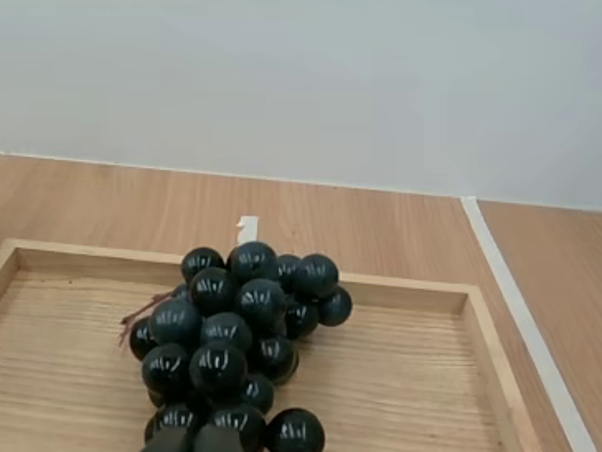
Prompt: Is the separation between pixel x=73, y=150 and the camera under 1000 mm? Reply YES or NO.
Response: YES

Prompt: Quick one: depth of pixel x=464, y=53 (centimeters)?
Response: The camera is 44.5 cm from pixel x=464, y=53.

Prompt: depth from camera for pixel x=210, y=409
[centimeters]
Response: Somewhere near 22.6 cm.

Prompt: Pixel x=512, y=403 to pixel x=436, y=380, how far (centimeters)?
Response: It comes to 3.9 cm.

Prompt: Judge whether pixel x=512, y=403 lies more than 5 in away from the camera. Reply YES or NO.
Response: YES

